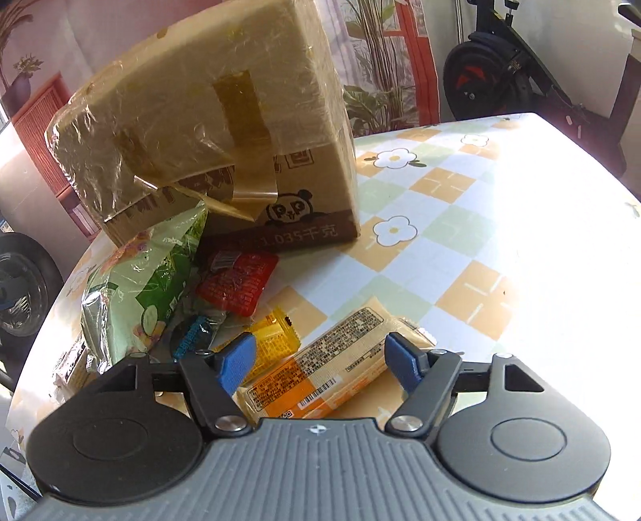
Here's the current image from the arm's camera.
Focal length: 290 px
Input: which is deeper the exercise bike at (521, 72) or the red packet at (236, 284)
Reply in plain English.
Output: The exercise bike is more distant.
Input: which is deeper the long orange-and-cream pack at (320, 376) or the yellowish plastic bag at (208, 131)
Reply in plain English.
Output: The yellowish plastic bag is more distant.
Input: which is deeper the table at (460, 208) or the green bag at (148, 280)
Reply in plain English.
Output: The table is more distant.
